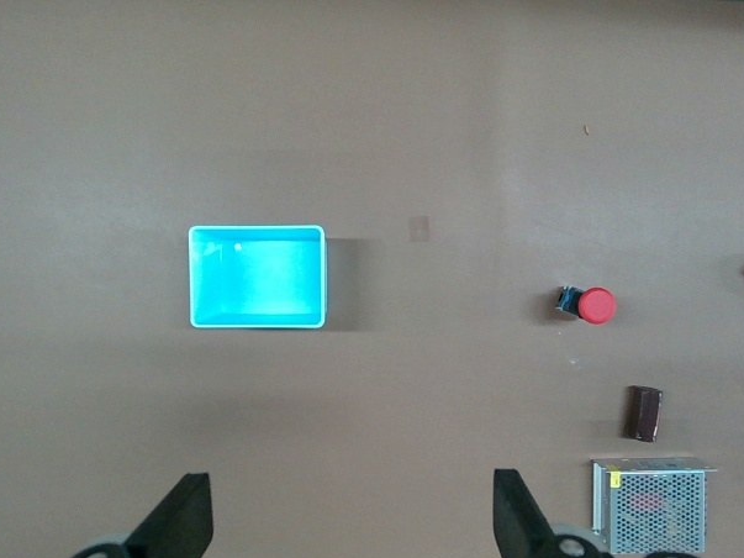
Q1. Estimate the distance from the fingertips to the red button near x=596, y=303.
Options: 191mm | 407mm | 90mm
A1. 407mm

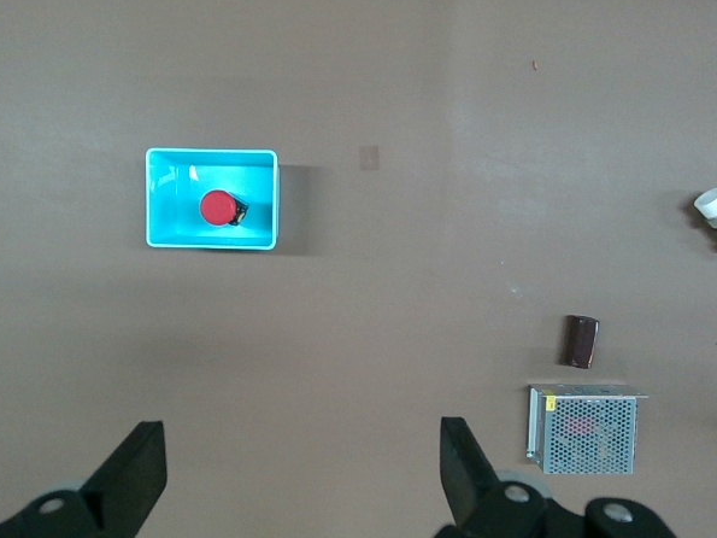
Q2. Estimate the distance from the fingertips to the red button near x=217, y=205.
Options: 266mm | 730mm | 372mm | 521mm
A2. 372mm

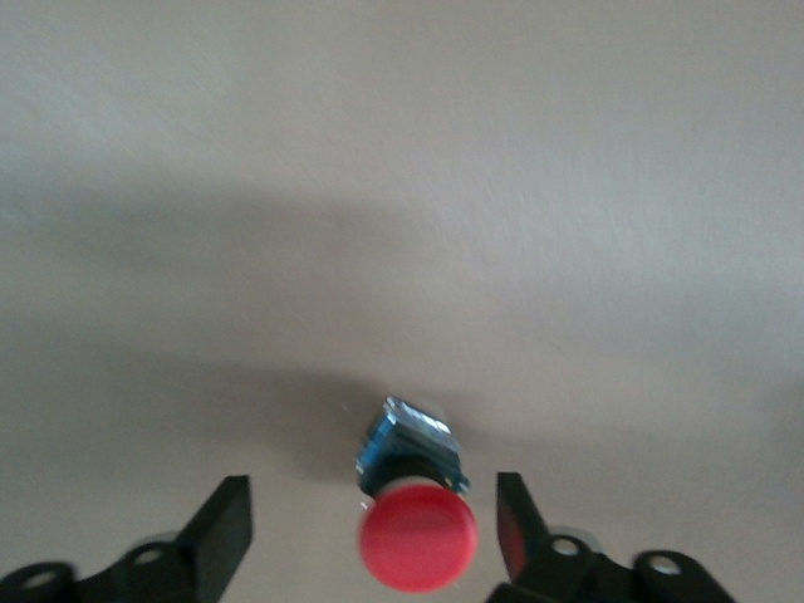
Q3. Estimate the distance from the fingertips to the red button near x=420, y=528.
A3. 21mm

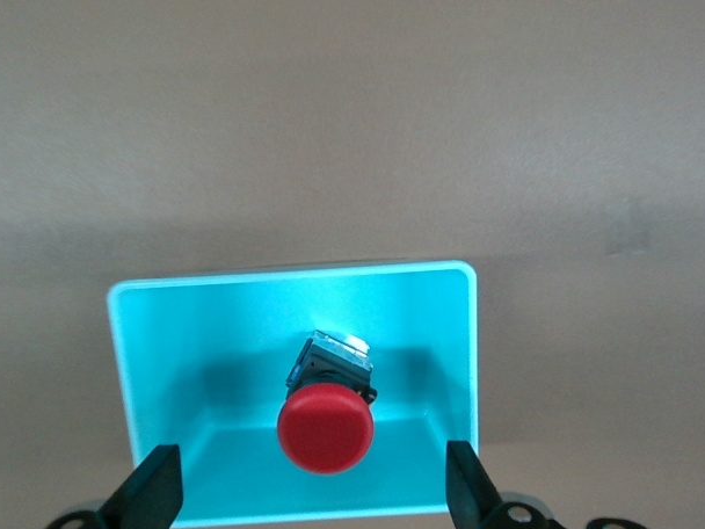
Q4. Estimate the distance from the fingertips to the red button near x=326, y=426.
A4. 11mm

